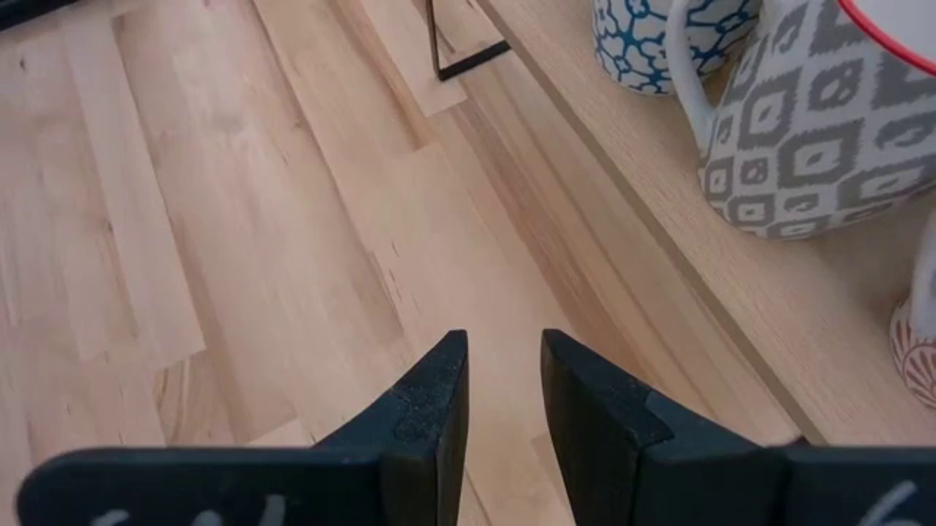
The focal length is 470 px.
Relative move from jaws to the handle seen at [696, 107]? Answer in a sentence. Travel 8.3 centimetres to the right, 4.9 centimetres up and 10.4 centimetres forward.
